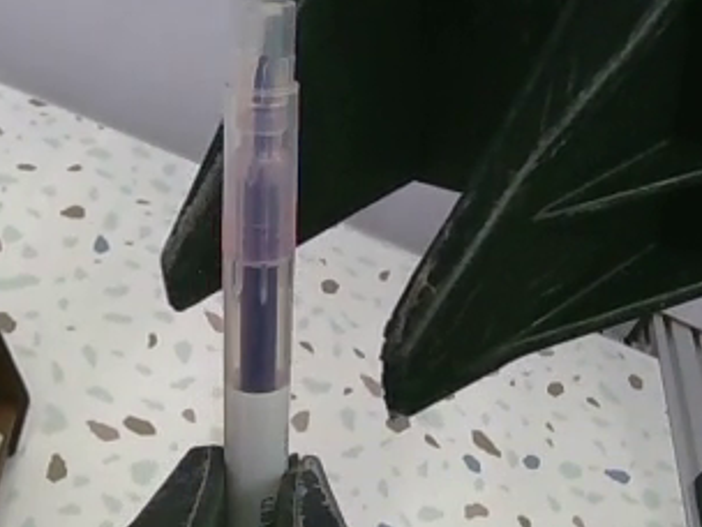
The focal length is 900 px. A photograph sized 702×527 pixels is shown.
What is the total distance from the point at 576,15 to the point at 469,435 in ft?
1.71

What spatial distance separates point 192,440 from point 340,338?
0.16 meters

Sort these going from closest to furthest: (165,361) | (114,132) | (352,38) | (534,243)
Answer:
(534,243) → (352,38) → (165,361) → (114,132)

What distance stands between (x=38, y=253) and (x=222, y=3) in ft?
0.88

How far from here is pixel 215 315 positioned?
2.093 feet

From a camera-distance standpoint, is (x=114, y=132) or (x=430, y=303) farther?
(x=114, y=132)

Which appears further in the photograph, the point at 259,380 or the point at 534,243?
the point at 534,243

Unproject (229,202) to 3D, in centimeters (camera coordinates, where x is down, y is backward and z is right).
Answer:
(-0.8, -12.4, -1.7)

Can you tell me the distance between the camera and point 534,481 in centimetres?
63.0

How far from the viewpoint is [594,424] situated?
70.6 cm

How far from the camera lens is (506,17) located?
0.20m

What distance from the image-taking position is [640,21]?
5.68 inches

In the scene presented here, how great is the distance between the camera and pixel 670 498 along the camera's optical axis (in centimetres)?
67.2

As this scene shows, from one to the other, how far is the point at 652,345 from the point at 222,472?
763 mm

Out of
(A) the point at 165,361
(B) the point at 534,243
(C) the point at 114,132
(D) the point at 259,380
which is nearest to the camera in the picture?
(D) the point at 259,380

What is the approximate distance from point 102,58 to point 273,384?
0.72m

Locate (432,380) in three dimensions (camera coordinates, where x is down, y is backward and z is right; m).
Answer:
(0.019, -0.143, 0.013)

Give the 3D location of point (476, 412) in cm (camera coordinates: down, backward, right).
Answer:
(11.0, -66.3, 9.2)

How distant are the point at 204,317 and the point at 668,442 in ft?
1.25

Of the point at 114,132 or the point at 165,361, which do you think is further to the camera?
the point at 114,132

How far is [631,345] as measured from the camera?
2.767 ft

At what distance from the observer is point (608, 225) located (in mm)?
170

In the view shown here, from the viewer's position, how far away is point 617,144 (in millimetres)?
162
